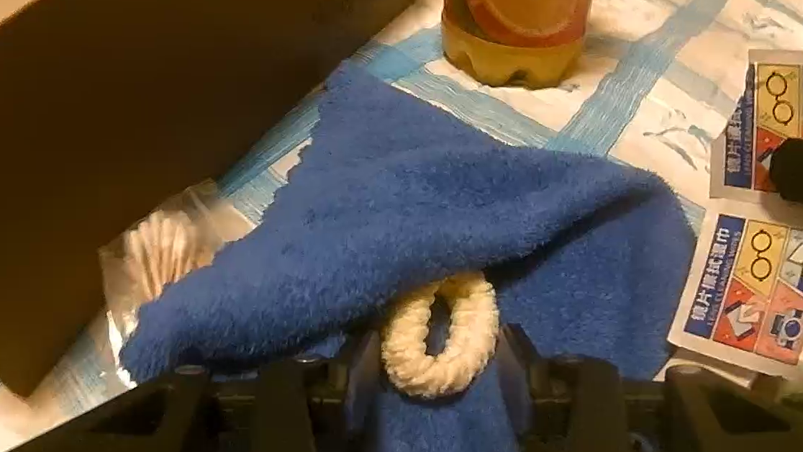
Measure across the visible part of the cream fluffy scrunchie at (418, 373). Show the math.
Actual size ≈ 3.6 cm
Edge pixels: (430, 283), (451, 393)
Size in the image = √((451 − 430)² + (393 − 283)²) = 112 px
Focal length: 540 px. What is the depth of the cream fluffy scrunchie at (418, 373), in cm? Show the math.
Depth = focal length × actual size / size in the image = 540 × 3.6 / 112 = 17.4 cm
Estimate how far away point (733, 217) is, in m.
0.155
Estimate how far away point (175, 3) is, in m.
0.169
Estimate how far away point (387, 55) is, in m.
0.312
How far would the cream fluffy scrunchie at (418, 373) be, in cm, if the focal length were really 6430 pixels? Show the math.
Depth = focal length × actual size / size in the image = 6430 × 3.6 / 112 = 206.7 cm
